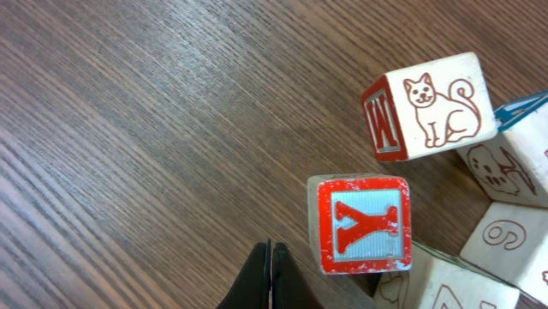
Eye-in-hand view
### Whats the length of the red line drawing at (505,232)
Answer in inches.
0.6 in

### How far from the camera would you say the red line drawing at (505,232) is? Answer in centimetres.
10.3 cm

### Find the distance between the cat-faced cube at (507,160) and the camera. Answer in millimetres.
94 mm

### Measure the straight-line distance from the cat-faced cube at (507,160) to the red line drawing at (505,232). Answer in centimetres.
2.9 cm

